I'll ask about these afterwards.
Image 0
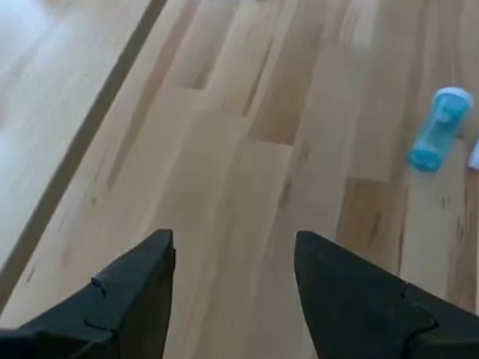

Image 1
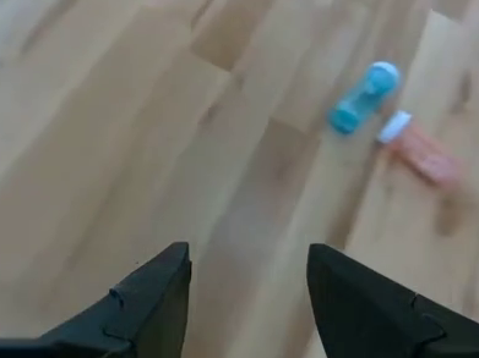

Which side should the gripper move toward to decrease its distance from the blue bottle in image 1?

right

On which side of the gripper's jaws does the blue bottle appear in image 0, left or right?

right

